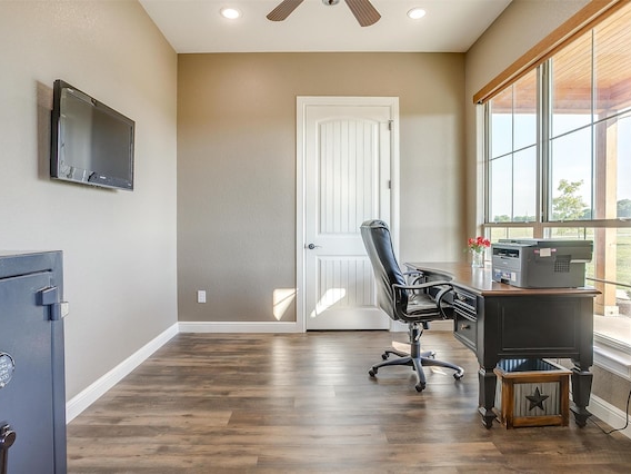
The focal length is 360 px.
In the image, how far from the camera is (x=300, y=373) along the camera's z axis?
2622mm

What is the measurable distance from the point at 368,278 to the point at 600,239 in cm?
201

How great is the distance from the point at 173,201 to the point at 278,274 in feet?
4.08

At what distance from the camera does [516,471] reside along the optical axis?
5.09 feet

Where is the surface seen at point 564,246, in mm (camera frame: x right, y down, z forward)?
(1284, 49, 1807)

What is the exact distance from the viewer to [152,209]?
122 inches

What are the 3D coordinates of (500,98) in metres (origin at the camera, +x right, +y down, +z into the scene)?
(1.63, -1.21, 3.10)

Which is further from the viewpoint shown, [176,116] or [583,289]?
[176,116]

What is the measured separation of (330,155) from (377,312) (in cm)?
166

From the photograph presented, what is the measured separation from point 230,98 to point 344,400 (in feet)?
9.70

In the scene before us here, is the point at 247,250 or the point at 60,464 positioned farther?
the point at 247,250

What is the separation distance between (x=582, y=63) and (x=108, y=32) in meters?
3.02

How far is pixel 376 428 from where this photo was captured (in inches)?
74.1

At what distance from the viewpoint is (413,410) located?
207 centimetres

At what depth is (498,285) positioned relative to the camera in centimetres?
198

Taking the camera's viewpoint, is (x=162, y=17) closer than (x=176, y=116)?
Yes

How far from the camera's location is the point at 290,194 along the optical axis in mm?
3621

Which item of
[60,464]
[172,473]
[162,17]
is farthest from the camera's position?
[162,17]

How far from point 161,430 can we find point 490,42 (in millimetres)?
3765

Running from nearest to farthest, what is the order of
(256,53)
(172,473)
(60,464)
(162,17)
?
1. (60,464)
2. (172,473)
3. (162,17)
4. (256,53)

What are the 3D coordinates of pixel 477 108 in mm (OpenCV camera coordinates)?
(1547, -1225, 3382)

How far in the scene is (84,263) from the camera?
7.09 ft

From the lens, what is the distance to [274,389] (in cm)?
235
